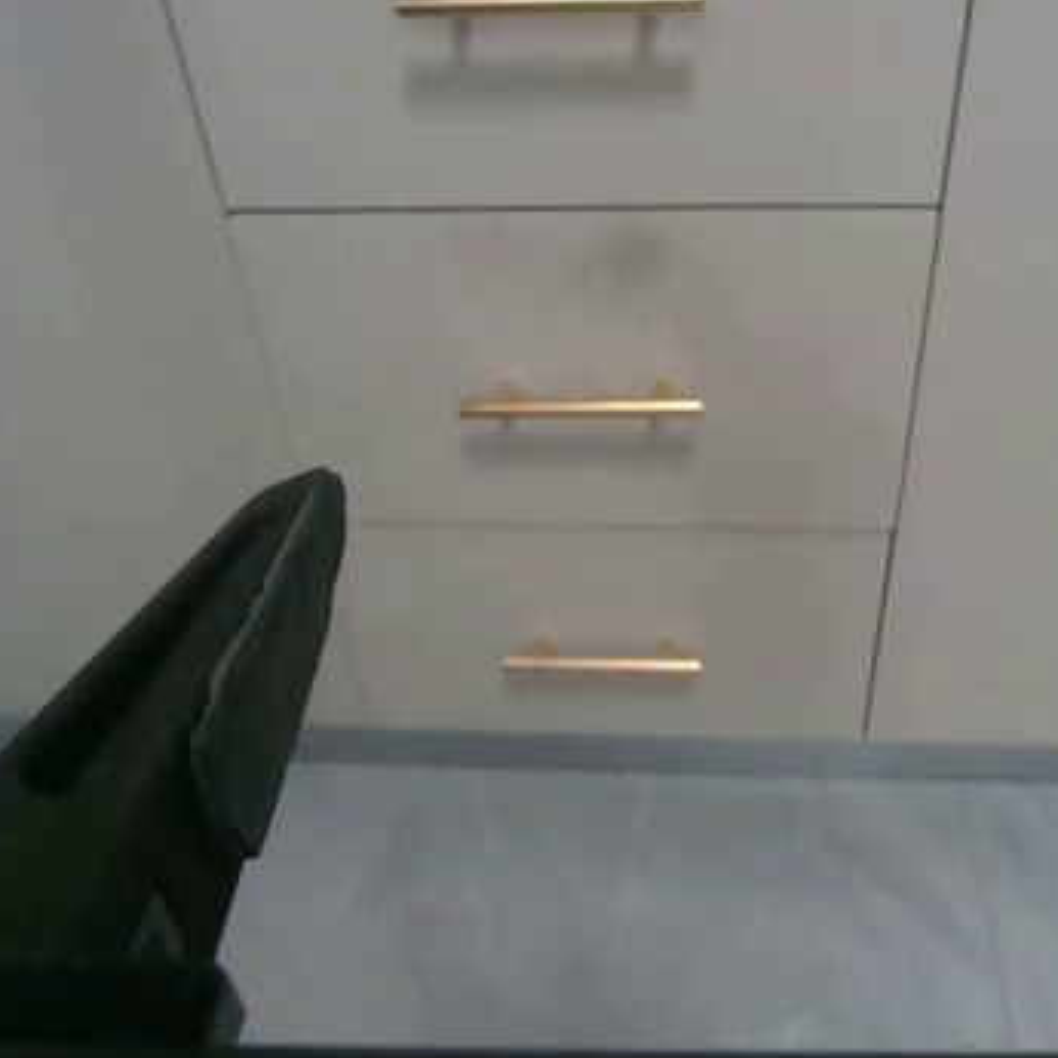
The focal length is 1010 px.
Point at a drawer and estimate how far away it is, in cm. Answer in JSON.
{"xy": [762, 102], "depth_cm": 56.4}
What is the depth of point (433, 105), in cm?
56.4
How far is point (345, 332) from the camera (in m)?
0.656
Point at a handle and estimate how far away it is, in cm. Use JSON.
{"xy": [538, 660], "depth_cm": 85.2}
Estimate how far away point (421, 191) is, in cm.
59.6
